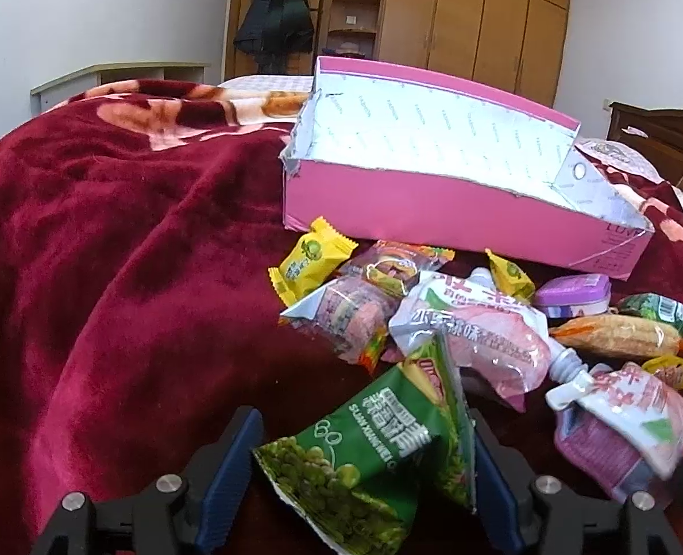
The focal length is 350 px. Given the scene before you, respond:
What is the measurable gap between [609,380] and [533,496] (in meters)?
0.085

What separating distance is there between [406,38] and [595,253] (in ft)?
9.550

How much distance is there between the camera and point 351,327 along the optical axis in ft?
0.487

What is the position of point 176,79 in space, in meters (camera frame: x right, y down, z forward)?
(-0.943, -1.163, 1.633)

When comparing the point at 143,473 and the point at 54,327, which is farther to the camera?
the point at 54,327

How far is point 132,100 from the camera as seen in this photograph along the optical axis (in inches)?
12.92

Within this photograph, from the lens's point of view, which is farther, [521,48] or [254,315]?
[521,48]

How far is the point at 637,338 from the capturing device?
0.134 meters

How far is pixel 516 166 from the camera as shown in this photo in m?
0.336

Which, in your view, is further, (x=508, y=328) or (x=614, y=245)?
(x=614, y=245)

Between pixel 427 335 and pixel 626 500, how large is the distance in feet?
0.316

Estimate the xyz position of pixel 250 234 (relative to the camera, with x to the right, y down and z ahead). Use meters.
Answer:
(-0.055, -0.027, 0.209)

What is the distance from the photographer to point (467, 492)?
80 mm

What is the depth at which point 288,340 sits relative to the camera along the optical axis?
15.2 centimetres

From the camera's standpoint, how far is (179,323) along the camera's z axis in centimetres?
14.6

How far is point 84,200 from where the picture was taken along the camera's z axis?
18.8 centimetres

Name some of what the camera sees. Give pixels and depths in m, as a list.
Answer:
- red blanket [82,273]: 0.161 m

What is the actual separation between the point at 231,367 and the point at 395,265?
9.4 centimetres
